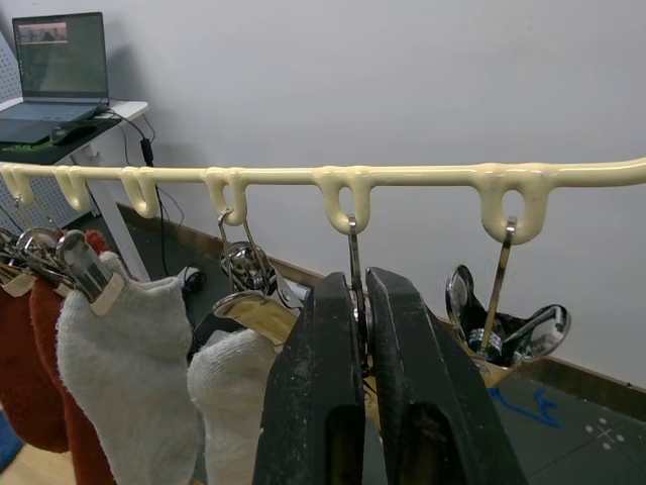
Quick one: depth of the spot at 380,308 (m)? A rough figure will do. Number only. 0.08
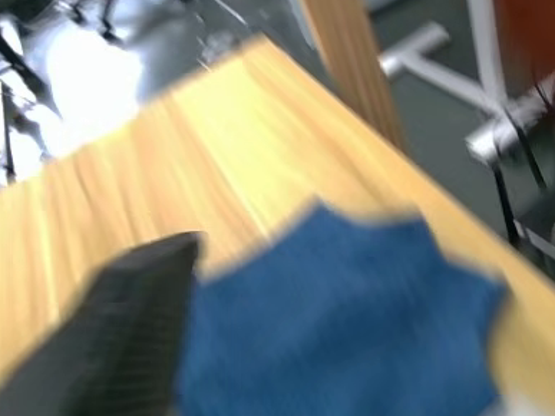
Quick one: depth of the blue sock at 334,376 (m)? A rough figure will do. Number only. 0.28
